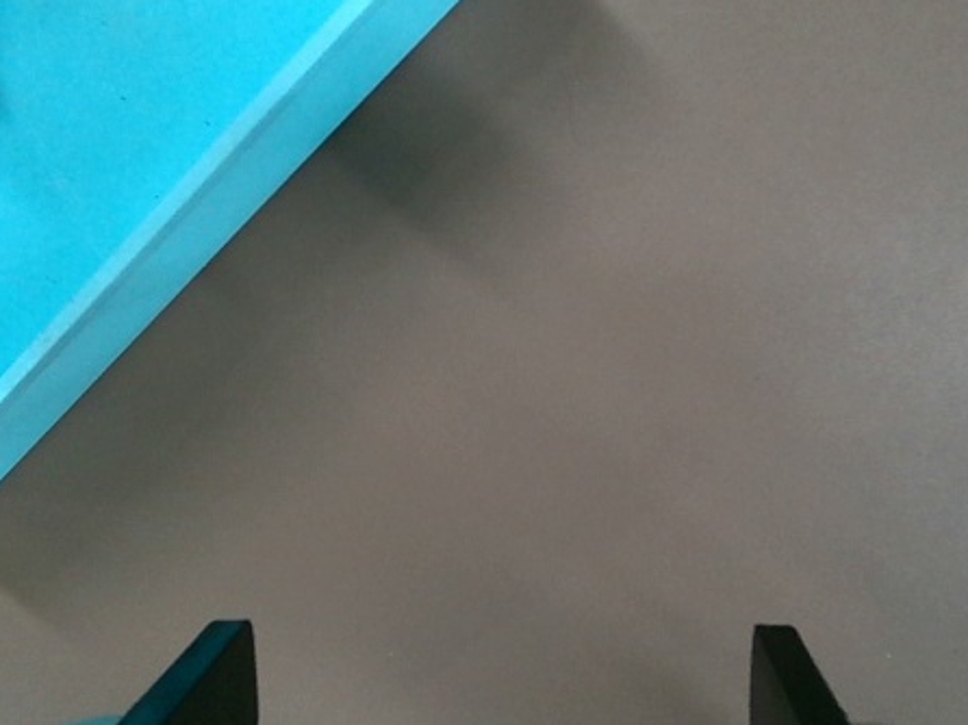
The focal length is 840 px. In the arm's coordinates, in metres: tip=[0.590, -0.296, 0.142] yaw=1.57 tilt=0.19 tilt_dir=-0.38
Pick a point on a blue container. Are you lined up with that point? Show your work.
Blue container: pixel (150, 9)
Going straight down, the gripper lands at: (554, 424)
Error right in the image: about -0.128 m
Error up in the image: about 0.142 m
Image right, in the arm's axes = (cos(yaw), sin(yaw)) = (cos(1.57), sin(1.57)) = (0.001, 1.000)
Image up, in the arm's axes = (-sin(yaw), cos(yaw)) = (-1.000, 0.001)
Move = error right * image right + error up * image up = -0.128 * (0.001, 1.000) + 0.142 * (-1.000, 0.001) = (-0.142, -0.128) m
Goal = tip + move = (0.590, -0.296) + (-0.142, -0.128) = (0.448, -0.424) m
Distance to move = sqrt((-0.142)^2 + (-0.128)^2) = 0.191 m
Lined up (within 0.02 m)? 0.191 >= 0.02, so no
